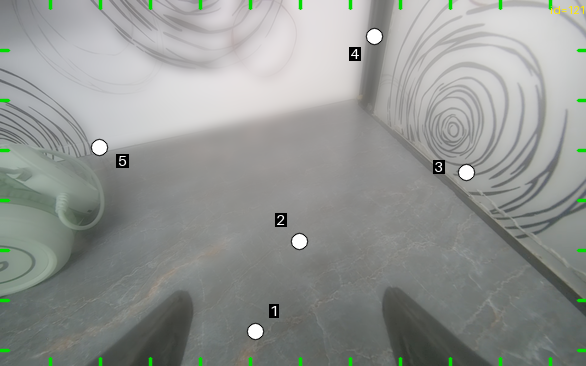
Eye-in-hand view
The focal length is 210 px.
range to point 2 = 22.0 centimetres
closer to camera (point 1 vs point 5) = point 1
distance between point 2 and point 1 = 8.5 centimetres
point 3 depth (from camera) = 28.9 centimetres
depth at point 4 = 39.5 centimetres
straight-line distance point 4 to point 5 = 61.4 centimetres
